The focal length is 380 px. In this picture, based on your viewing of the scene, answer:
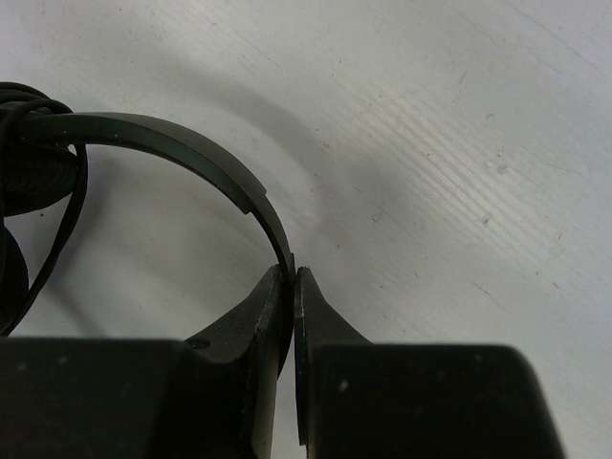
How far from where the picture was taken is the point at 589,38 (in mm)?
143

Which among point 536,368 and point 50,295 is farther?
point 50,295

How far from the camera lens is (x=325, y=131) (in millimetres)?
167

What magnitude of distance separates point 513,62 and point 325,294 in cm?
12.7

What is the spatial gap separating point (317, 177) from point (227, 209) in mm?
47

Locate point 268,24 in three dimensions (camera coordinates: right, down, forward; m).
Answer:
(-0.017, -0.093, 0.164)

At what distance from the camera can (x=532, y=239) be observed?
159 mm

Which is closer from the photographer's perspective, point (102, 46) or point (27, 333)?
point (102, 46)

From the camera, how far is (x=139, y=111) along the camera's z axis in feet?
0.596

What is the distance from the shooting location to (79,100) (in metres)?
0.187

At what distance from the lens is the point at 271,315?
3.77 inches

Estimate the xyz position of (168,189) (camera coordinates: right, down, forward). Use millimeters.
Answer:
(-68, -23, 186)

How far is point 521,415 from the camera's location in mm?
31

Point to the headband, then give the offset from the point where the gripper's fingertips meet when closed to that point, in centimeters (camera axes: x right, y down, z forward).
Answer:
[192,154], offset (-2.7, -4.0, -4.0)

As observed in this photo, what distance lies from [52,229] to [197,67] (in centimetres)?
11.9

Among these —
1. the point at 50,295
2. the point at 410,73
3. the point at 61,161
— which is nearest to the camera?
the point at 61,161

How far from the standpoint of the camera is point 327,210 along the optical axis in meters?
0.173
